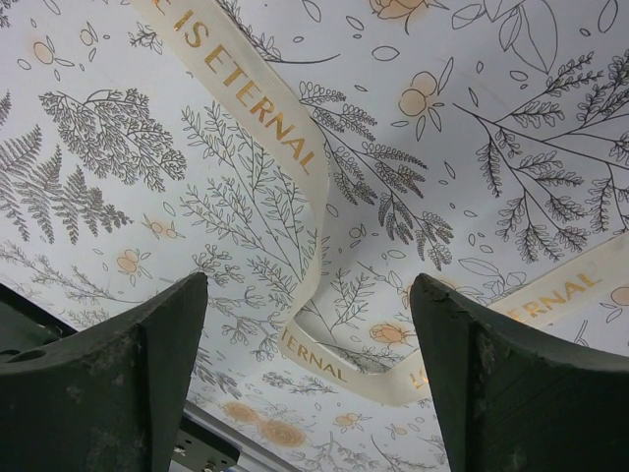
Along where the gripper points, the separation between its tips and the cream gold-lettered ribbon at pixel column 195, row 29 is 3.1 inches.
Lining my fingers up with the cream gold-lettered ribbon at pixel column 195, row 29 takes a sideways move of 1.7 inches left.
